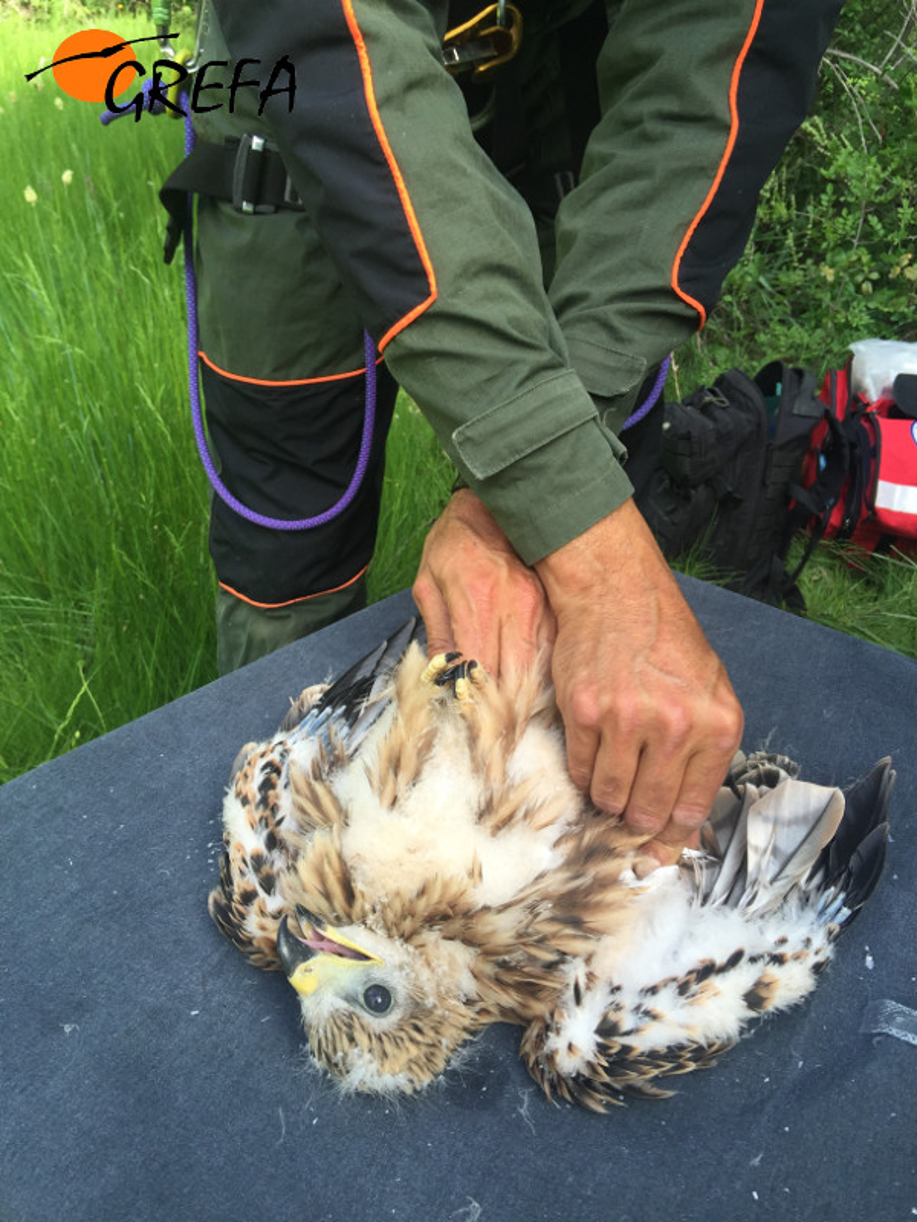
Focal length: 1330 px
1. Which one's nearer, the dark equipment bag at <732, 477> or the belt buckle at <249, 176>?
The belt buckle
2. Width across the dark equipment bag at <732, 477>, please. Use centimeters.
31 cm
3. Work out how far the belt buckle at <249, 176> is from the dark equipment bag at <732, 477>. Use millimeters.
899 mm
